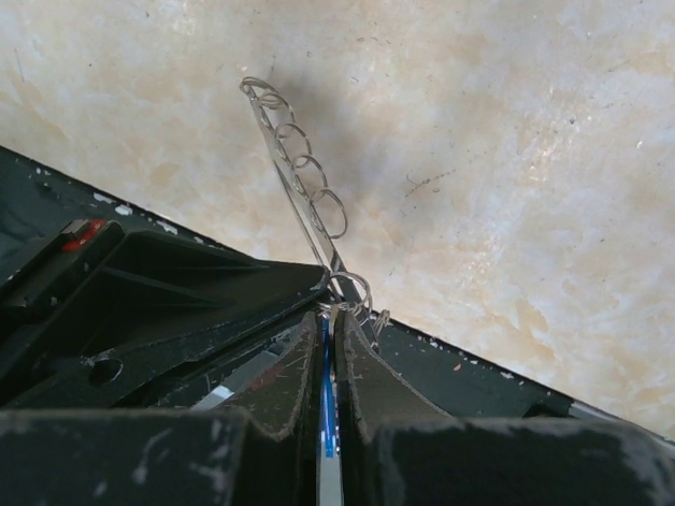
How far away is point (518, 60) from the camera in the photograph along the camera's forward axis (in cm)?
23.2

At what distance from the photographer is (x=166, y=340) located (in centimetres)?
14.7

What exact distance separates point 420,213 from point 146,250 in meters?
0.158

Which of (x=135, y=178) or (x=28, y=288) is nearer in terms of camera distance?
(x=28, y=288)

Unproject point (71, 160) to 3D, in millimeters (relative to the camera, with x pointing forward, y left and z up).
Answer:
(310, 176, 61)

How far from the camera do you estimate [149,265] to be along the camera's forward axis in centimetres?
18.3

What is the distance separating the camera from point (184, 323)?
15.8cm

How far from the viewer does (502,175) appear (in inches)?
10.17

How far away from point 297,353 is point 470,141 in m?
0.190

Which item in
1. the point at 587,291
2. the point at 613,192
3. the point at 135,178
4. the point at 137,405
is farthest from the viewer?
the point at 135,178

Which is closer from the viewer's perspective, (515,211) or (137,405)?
(137,405)

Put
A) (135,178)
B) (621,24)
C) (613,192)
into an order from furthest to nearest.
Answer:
1. (135,178)
2. (613,192)
3. (621,24)

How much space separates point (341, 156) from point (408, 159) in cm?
3.9

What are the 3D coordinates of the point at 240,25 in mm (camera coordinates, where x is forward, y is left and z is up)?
(251, 52, 123)

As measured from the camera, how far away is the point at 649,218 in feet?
0.828

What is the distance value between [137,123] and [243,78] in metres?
0.077

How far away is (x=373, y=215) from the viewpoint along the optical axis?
0.284 metres

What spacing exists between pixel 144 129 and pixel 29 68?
0.079 m

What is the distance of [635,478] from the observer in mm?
30

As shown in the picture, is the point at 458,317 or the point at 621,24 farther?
the point at 458,317

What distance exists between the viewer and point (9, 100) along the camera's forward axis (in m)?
0.300

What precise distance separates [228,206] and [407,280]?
0.125 m

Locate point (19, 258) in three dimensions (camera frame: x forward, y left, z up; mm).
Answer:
(158, 108, -2)
